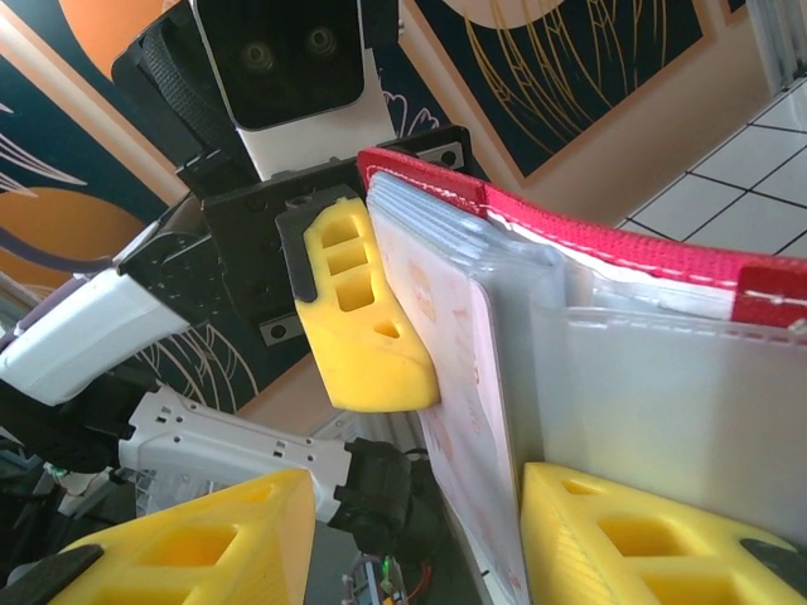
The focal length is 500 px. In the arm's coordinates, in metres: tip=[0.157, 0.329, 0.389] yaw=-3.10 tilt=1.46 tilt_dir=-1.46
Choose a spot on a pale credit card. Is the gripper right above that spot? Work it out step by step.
Pale credit card: pixel (473, 367)
Where the gripper would land: (486, 555)
Gap right in the image ~ 0.022 m (measured parallel to the ground, though from here the point appears left of the landing spot)
Gap up in the image ~ 0.007 m
Image right, in the arm's axes = (cos(yaw), sin(yaw)) = (cos(-3.10), sin(-3.10)) = (-0.999, -0.042)
Image up, in the arm's axes = (-sin(yaw), cos(yaw)) = (0.042, -0.999)
Move = gap right * image right + gap up * image up = 0.022 * (-0.999, -0.042) + 0.007 * (0.042, -0.999) = (-0.022, -0.008) m
Goal = tip + move = (0.157, 0.329) + (-0.022, -0.008) = (0.135, 0.321) m
Distance to move = sqrt((-0.022)**2 + (-0.008)**2) = 0.023 m
Lined up (within 0.02 m)? 0.023 >= 0.02, so no
